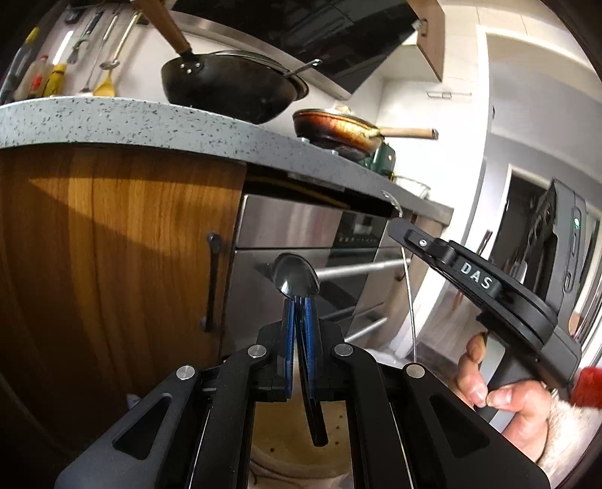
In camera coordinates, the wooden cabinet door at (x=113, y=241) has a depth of 192 mm.
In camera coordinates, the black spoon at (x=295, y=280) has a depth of 135 mm.
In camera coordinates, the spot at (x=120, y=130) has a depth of 138 mm.
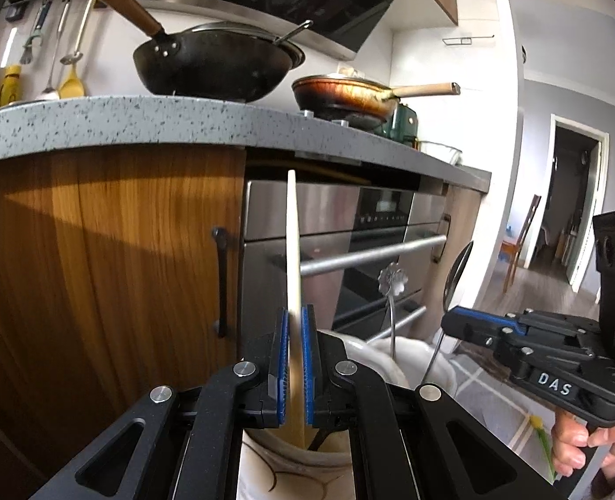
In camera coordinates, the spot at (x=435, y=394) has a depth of 63 mm.
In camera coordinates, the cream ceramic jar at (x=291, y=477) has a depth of 86 mm.
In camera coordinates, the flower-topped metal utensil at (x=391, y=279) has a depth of 208 mm.
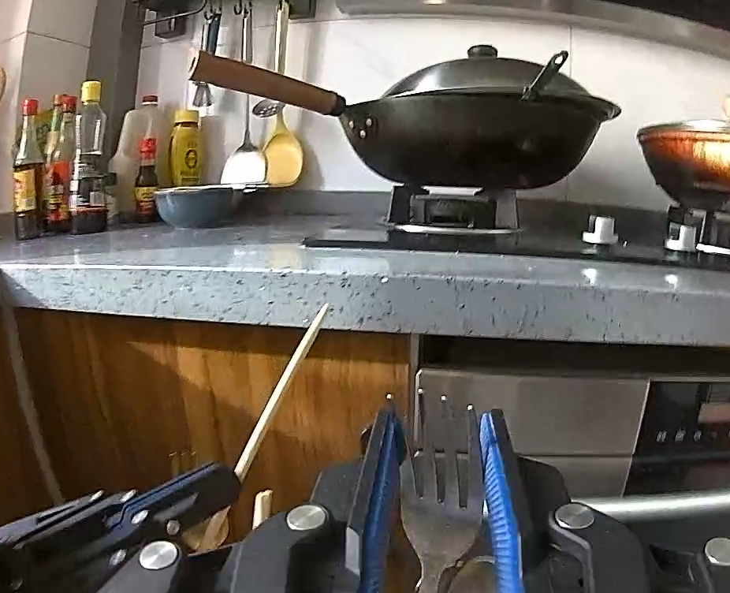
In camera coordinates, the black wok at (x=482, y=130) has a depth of 488 mm.
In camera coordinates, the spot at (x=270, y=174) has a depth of 915 mm.
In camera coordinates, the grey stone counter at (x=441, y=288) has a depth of 339 mm.
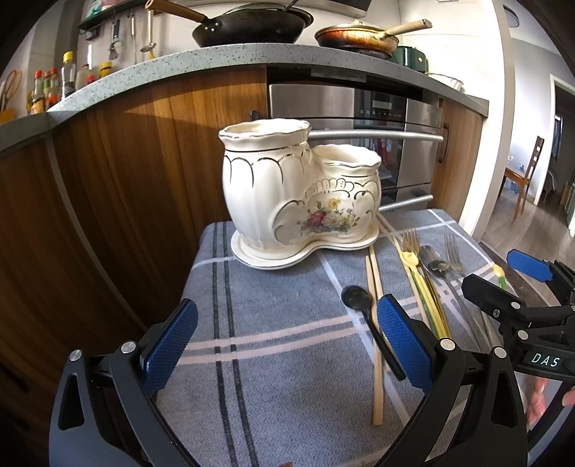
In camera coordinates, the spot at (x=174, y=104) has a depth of 306 mm.
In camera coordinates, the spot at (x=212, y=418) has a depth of 118 mm.
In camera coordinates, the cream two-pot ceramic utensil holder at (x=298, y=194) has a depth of 189 mm.
